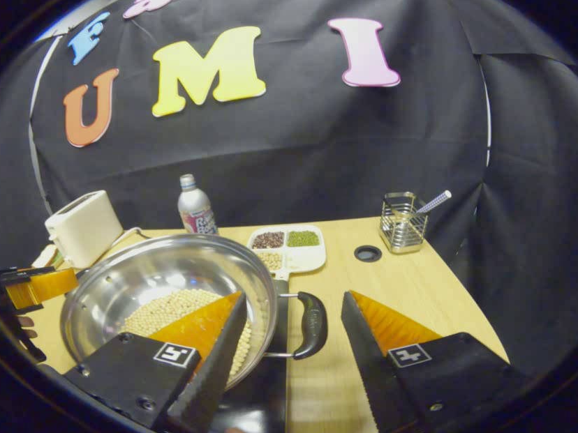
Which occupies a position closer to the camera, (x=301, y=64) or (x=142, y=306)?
(x=142, y=306)

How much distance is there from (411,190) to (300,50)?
590 millimetres

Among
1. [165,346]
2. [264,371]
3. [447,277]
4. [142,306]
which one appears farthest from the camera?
[447,277]

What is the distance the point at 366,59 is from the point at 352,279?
0.643 m

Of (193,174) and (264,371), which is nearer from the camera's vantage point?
(264,371)

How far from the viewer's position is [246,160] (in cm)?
62.8

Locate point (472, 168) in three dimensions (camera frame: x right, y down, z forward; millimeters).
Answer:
(611, -177, 548)

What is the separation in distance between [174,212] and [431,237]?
0.920 metres

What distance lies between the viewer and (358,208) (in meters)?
0.674

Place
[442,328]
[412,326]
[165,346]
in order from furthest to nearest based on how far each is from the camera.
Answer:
1. [442,328]
2. [412,326]
3. [165,346]

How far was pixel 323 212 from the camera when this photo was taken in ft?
2.263

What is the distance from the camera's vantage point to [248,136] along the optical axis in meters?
0.597

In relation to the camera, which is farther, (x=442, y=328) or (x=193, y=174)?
(x=193, y=174)

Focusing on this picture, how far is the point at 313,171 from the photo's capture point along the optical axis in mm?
631

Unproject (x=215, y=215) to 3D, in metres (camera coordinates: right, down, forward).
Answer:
(-0.243, -0.001, 0.718)

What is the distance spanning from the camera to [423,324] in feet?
0.774

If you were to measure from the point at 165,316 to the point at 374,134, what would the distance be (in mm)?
664

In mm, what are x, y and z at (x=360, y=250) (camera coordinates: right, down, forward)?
(140, 77, 424)

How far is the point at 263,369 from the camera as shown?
0.182m

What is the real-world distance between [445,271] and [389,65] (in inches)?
24.57

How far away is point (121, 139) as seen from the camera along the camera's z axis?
0.582 m

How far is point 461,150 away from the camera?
53.1cm

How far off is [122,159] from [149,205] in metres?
0.224
